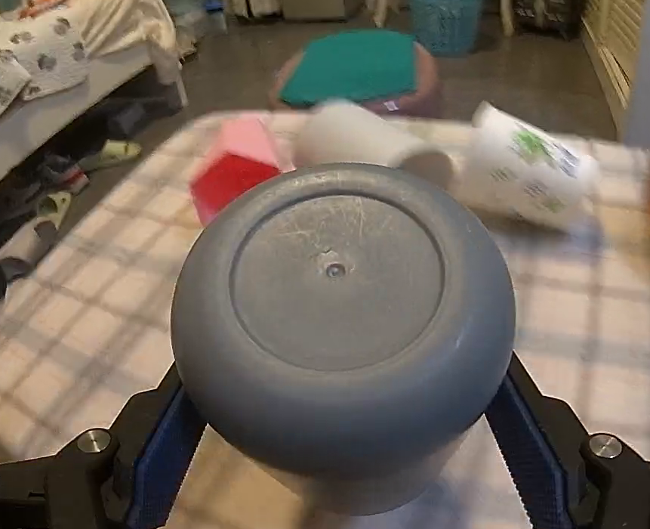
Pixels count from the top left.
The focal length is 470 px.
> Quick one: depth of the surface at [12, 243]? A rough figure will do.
Maybe 108 cm.
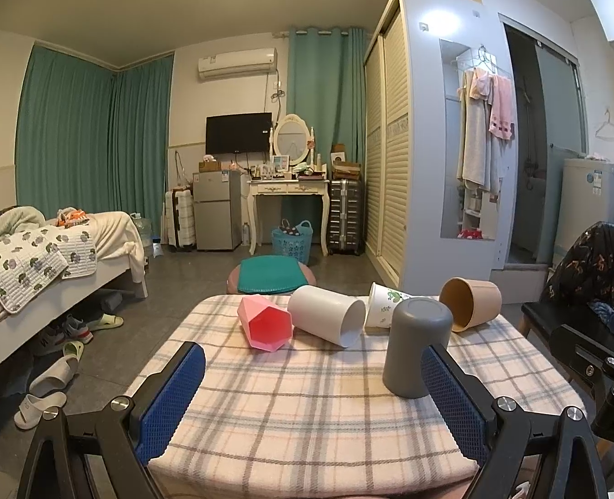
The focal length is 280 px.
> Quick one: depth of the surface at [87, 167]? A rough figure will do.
Maybe 254 cm.
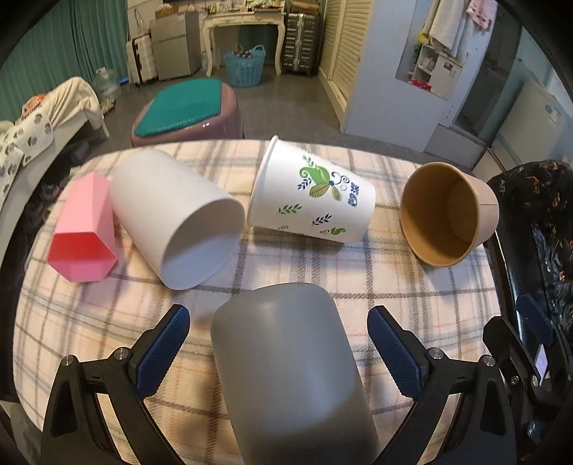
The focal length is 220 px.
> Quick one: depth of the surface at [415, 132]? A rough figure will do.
Maybe 107 cm.
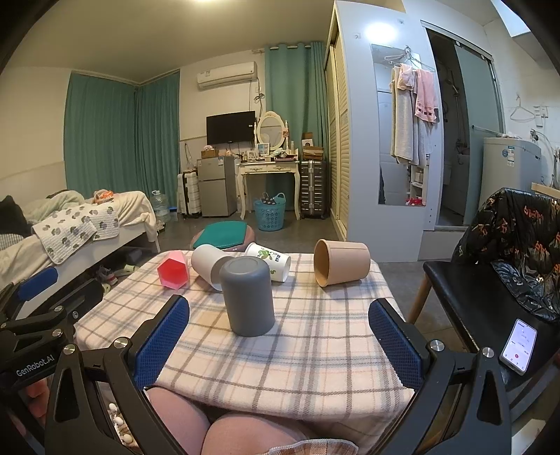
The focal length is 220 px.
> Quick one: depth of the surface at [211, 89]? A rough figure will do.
Maybe 260 cm.
